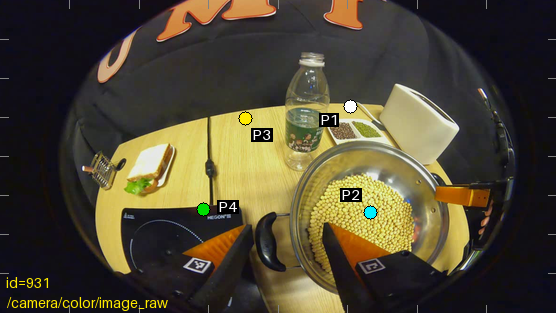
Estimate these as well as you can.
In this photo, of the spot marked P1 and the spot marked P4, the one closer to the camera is the spot marked P4.
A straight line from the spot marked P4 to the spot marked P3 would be 0.321 metres long.
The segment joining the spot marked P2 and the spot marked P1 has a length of 0.428 metres.
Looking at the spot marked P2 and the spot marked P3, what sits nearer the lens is the spot marked P2.
